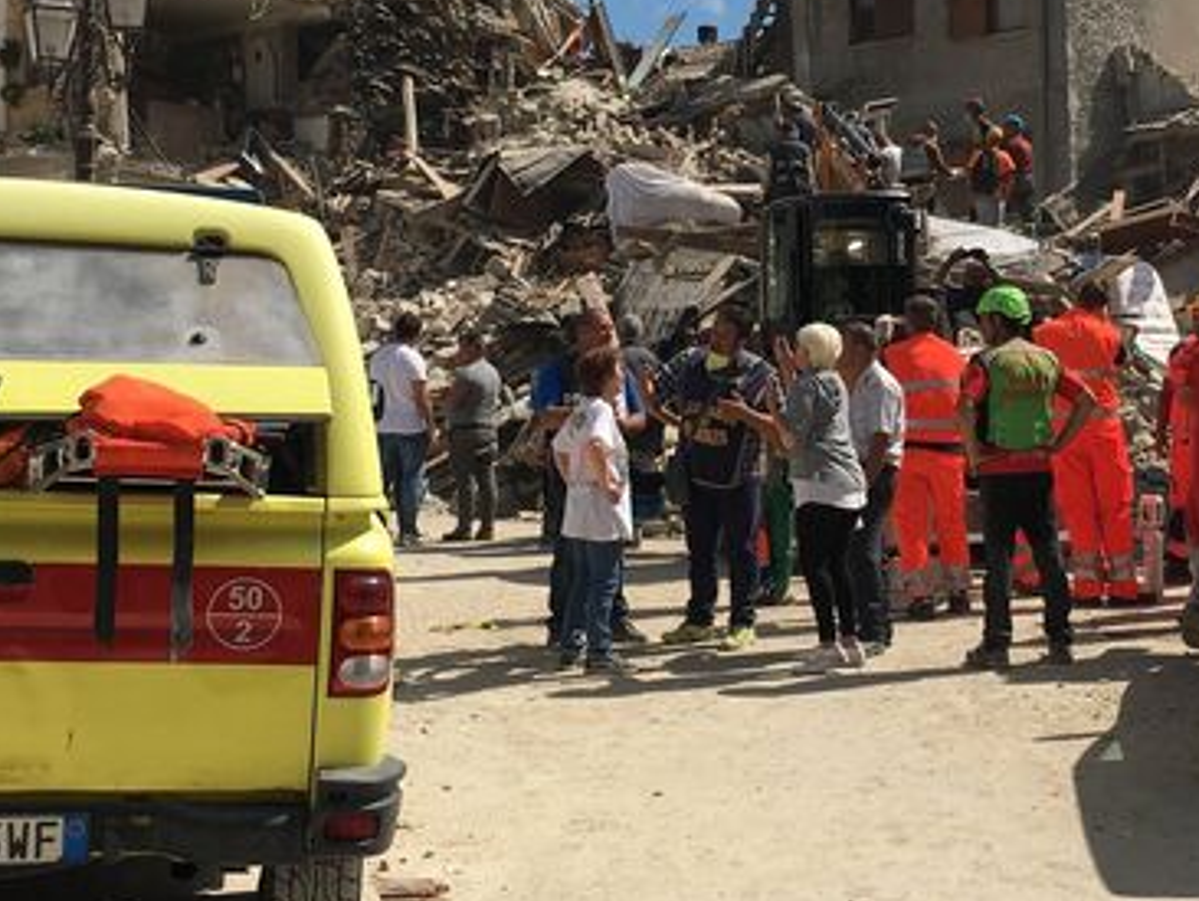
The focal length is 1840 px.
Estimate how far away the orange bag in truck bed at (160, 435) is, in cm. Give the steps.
Opposite edges: (68, 426), (251, 434)
Real size ~ 39.0 cm
Size in the image = sqrt((251 - 68)**2 + (434 - 426)**2) = 183 px
Distance = focal length * real size / size in the image = 1840 * 39.0 / 183 = 392.1 cm
